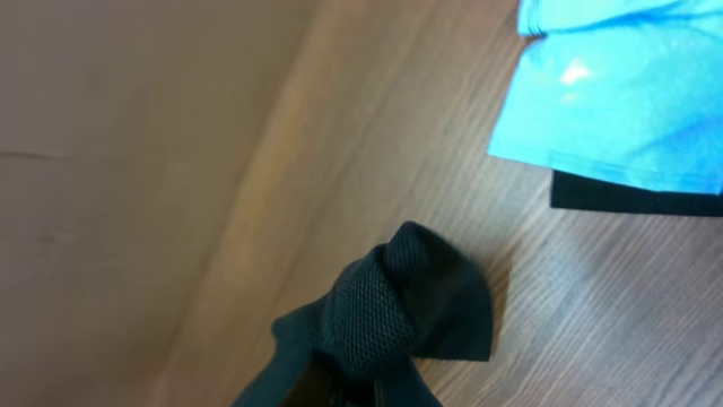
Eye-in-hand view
Looking through the camera, pixel [112, 254] is about 18.9 inches away.
The z-distance from the camera to pixel [73, 58] is 13.1 inches.
The depth at pixel [68, 296] is 18.2 inches.
The photo places pixel [593, 361] at a depth of 12.7 inches.
The depth at pixel [548, 46] is 13.2 inches.
As the crow flies, pixel [112, 254] to pixel [73, 58] is 10.1 inches.
In camera coordinates, pixel [655, 87] has a depth of 11.7 inches.
